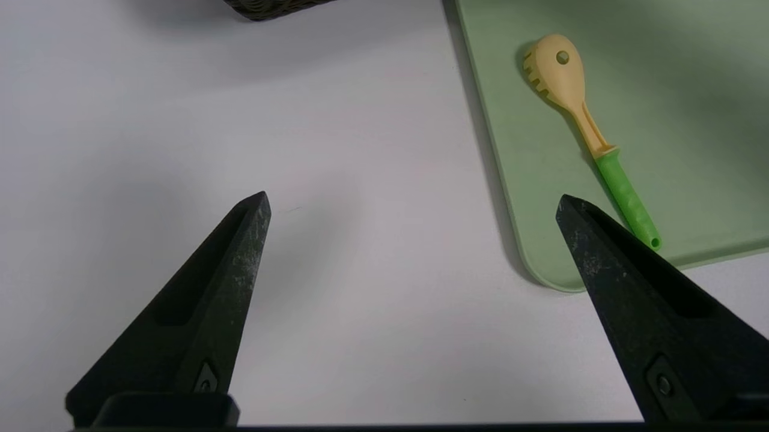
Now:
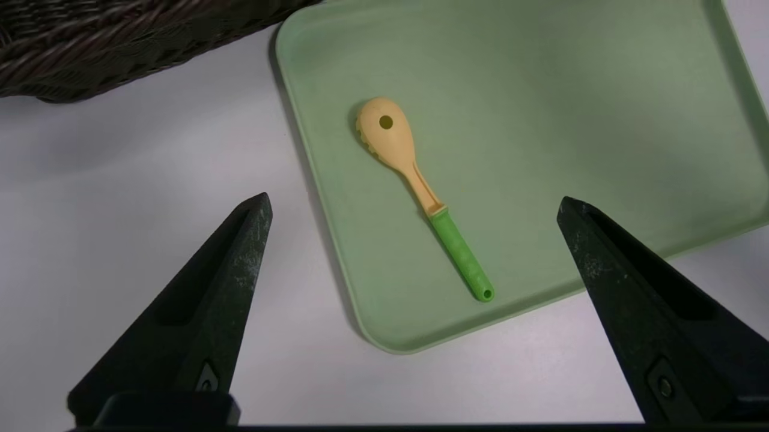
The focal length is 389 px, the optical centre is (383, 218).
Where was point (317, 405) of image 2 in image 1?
[474, 339]
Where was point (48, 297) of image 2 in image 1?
[222, 201]
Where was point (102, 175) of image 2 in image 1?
[279, 92]
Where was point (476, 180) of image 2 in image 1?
[643, 128]
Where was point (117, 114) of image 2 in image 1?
[296, 38]
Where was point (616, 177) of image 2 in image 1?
out of view
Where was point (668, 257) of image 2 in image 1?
out of view
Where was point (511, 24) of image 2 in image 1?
out of view
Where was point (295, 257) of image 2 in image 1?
[458, 186]
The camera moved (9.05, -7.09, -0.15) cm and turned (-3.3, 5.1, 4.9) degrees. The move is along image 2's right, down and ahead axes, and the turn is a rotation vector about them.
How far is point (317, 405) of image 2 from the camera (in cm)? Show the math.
In image 1: (474, 339)
Lens distortion: small
Without the rotation = (474, 339) rotated by (3.3, -5.1, -4.9) degrees = (446, 307)
Shift in x = 446 − 317 = 129 px
Pixels from centre = 446 − 383 = 63 px
Depth = (focal length × move right − pixels from centre × move ahead) / shift = (389 × 9.05 − 63 × (-0.15)) / 129 = (3520.45 − (-9.45)) / 129 = 3529.9 / 129 = 27.4 cm
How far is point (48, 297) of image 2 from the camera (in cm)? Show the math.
In image 1: (222, 201)
Lens distortion: small
Without the rotation = (222, 201) rotated by (3.3, -5.1, -4.9) degrees = (177, 193)
Shift in x = 177 − 48 = 129 px
Pixels from centre = 177 − 383 = -206 px
Depth = (focal length × move right − pixels from centre × move ahead) / shift = (389 × 9.05 − (-206) × (-0.15)) / 129 = (3520.45 − 30.9) / 129 = 3489.55 / 129 = 27.1 cm
